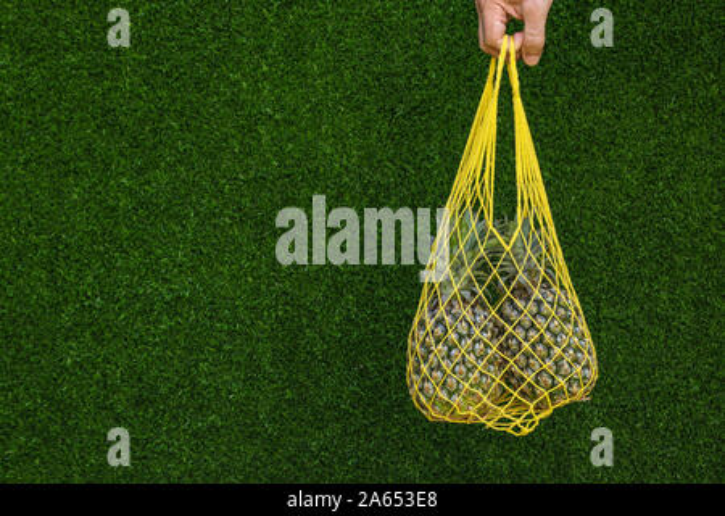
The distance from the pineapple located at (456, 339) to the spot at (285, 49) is 0.52 metres.
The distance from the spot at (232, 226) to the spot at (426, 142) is 0.30 metres.
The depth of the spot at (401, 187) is 1.39 metres.
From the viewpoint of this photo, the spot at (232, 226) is 1.40 metres away.
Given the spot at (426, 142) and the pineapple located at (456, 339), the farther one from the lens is the spot at (426, 142).
